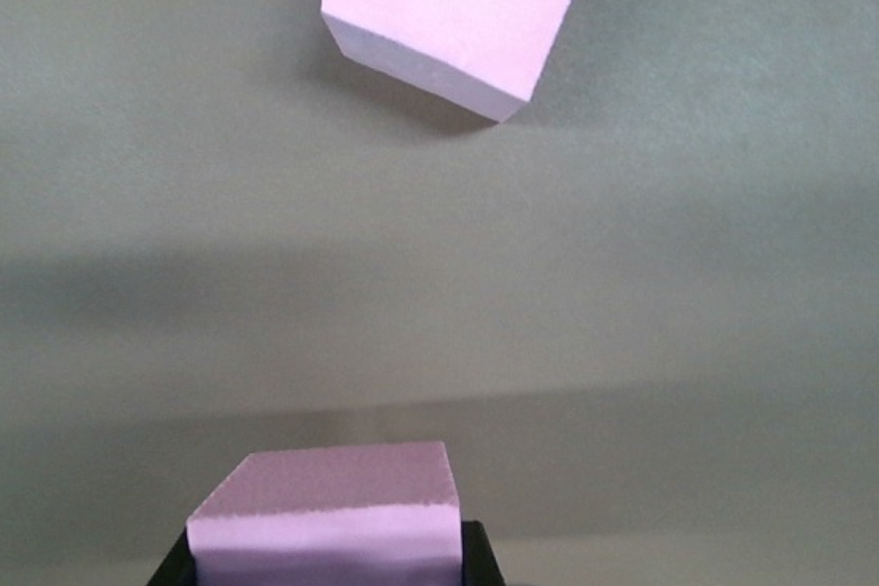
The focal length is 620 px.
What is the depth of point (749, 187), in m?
0.23
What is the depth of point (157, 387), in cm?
25.6
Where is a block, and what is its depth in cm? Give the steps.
Position in the image: (328, 551)
Edge pixels: (199, 580), (460, 568)
Apparent span = √((460 - 199)² + (580 - 568)²) = 261 px
Physical span ≈ 5.8 cm
Depth = focal length × physical span / apparent span = 620 × 5.8 / 261 = 13.8 cm
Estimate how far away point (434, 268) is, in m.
0.24
